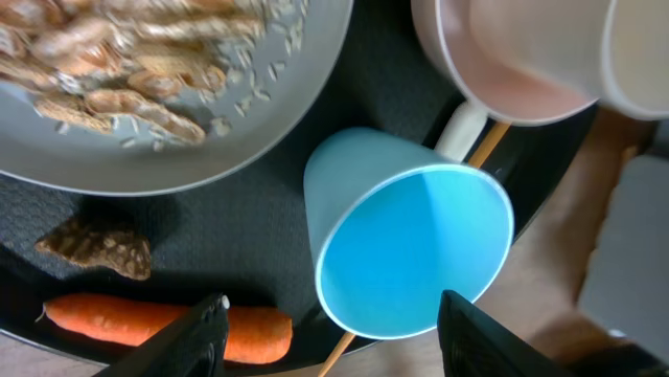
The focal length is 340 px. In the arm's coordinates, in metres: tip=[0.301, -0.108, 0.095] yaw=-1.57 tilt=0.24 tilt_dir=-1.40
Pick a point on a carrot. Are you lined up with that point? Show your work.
Carrot: pixel (115, 319)
Where the gripper would land: (289, 176)
Offset right in the image ≈ -0.097 m
Offset up in the image ≈ -0.068 m
Image right, in the arm's axes = (cos(yaw), sin(yaw)) = (cos(-1.57), sin(-1.57)) = (0.001, -1.000)
Image up, in the arm's axes = (-sin(yaw), cos(yaw)) = (1.000, 0.001)
Move = offset right × image right + offset up × image up = -0.097 × (0.001, -1.000) + (-0.068) × (1.000, 0.001) = (-0.068, 0.097) m
Goal = tip + move = (0.301, -0.108) + (-0.068, 0.097) = (0.233, -0.011) m
Length of the move = √((-0.068)² + 0.097²) = 0.118 m
Lined up (within 0.02 m)? 0.118 ≥ 0.02, so no
